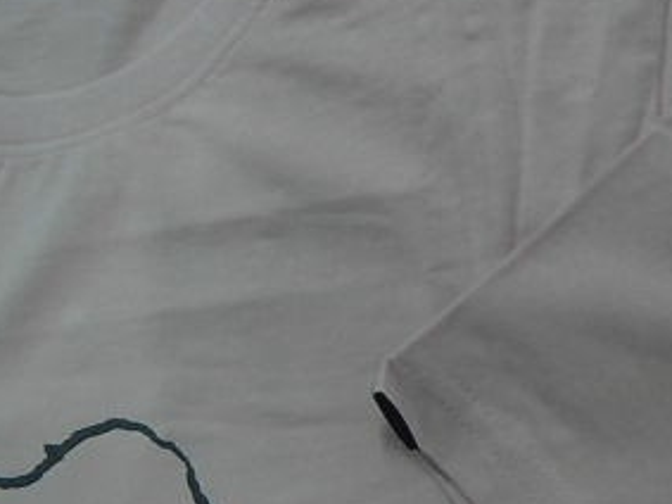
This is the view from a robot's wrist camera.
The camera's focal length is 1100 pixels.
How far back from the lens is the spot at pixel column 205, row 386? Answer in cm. 31.0 centimeters.
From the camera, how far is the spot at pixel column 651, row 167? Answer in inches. 10.7 inches.
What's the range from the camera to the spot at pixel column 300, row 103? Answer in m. 0.319 meters.
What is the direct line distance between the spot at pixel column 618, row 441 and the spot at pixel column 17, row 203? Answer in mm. 199 millimeters.
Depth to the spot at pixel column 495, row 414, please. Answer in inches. 10.7 inches.
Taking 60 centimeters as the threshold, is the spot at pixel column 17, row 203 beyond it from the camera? No.
